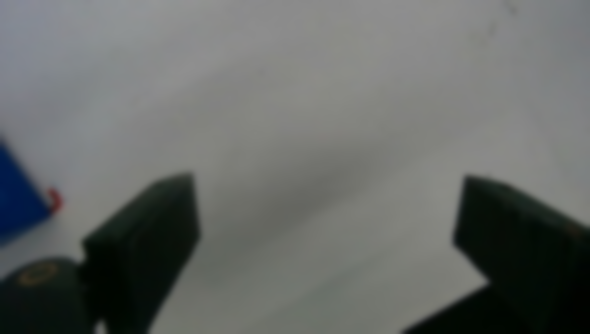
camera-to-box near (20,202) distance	5.1 inches
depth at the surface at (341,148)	5.7 inches
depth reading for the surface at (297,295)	6.1 inches
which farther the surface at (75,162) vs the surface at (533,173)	the surface at (533,173)
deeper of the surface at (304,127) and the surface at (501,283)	the surface at (304,127)
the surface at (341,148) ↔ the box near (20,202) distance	5.7 inches
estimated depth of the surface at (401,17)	5.4 inches
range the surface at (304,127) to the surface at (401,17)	2.7 inches
